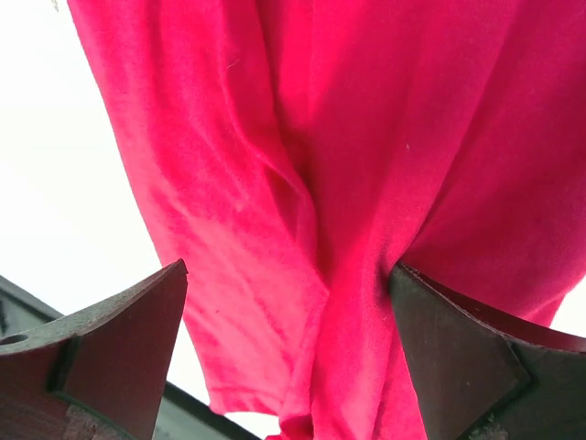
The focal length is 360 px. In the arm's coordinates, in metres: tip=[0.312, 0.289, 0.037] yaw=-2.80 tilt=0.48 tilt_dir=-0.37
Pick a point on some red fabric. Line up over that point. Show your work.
Red fabric: at (309, 144)
Spot straight below the gripper: (295, 257)
Offset right in the picture ≈ 0.003 m
Offset up in the picture ≈ 0.049 m
Picture right, in the arm's axes = (cos(yaw), sin(yaw)) = (cos(-2.80), sin(-2.80)) = (-0.942, -0.335)
Picture up, in the arm's axes = (-sin(yaw), cos(yaw)) = (0.335, -0.942)
Move = offset right × picture right + offset up × picture up = 0.003 × (-0.942, -0.335) + 0.049 × (0.335, -0.942) = (0.014, -0.047) m
New position = tip + move = (0.312, 0.289) + (0.014, -0.047) = (0.326, 0.242) m
Distance to move = √(0.014² + (-0.047)²) = 0.049 m
Lined up to begin with (within 0.02 m)? 0.049 ≥ 0.02, so no
